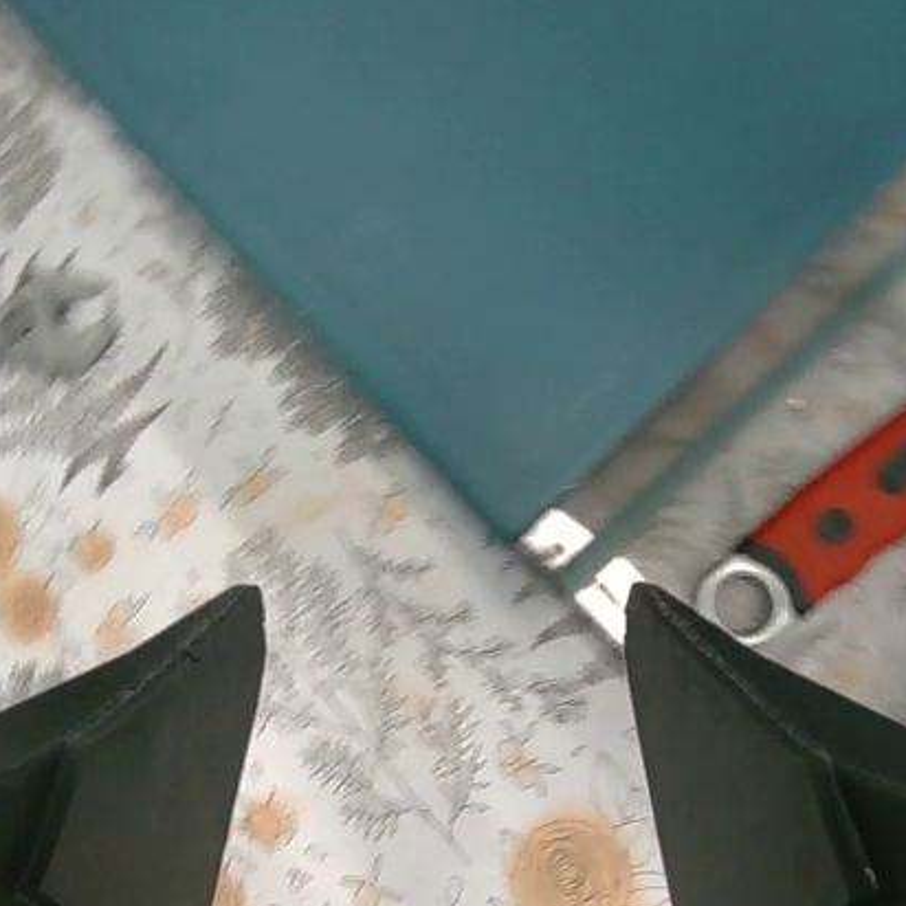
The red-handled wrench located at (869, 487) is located 21cm from the end effector's fingertips.
